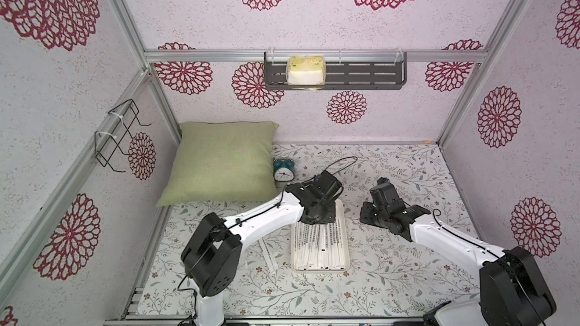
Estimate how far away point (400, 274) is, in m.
0.872
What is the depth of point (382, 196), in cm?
70.4
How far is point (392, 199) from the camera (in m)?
0.694
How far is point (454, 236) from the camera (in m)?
0.534
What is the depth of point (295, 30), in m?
0.906
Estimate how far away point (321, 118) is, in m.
1.195
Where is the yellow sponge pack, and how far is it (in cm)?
(304, 72), 92.3 cm
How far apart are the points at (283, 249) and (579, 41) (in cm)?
97.4
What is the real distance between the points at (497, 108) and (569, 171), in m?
0.333
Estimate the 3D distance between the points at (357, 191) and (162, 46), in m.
0.876
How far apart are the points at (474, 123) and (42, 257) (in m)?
1.377
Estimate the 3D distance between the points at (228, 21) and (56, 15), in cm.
43.2
